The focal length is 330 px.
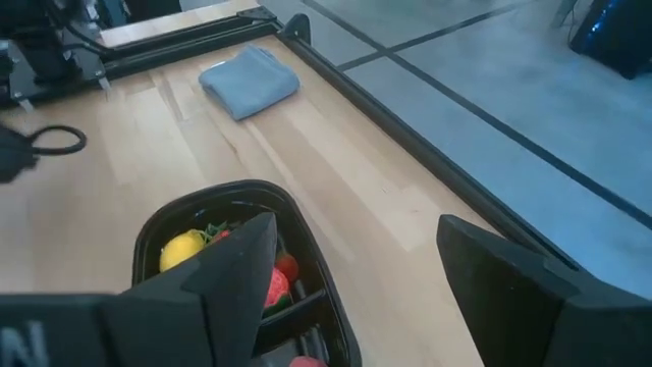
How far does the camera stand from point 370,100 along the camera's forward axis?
495mm

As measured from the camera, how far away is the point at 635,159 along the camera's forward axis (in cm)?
159.0

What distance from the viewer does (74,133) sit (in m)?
0.47

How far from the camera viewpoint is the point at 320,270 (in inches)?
11.24

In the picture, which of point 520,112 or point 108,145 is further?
point 520,112

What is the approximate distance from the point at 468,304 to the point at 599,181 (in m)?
1.86

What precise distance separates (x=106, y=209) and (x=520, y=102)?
7.076 ft

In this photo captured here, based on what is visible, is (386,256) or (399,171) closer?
(386,256)

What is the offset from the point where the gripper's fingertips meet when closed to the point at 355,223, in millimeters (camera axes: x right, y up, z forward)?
(22, -27, 259)

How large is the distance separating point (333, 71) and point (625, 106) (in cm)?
217.9

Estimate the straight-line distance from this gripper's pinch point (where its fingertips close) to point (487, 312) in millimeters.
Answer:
43

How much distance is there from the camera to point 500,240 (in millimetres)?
87

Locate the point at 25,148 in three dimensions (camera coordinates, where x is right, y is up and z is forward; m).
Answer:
(-0.292, 0.034, 0.318)

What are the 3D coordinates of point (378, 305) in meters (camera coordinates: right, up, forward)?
(0.049, -0.114, 0.307)

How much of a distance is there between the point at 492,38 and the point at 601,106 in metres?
0.97

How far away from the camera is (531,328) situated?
6.5 centimetres

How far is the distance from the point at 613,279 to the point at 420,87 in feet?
4.54

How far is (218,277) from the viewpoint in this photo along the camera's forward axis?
68 mm

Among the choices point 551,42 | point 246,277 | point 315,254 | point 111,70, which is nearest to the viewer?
point 246,277

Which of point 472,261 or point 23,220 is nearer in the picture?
point 472,261

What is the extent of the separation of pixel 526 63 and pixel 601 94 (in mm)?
490

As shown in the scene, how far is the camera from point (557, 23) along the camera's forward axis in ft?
8.74

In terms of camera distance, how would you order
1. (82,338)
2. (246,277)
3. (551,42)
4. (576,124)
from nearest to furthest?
(82,338), (246,277), (576,124), (551,42)

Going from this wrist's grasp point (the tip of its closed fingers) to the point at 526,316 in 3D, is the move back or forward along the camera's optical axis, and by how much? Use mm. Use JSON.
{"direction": "back", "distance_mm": 42}

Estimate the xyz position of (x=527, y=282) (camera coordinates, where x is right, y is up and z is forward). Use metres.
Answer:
(0.041, -0.020, 0.066)

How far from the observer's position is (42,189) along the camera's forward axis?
402 millimetres

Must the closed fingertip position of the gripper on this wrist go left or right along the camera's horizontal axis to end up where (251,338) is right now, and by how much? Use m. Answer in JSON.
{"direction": "left", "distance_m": 0.033}
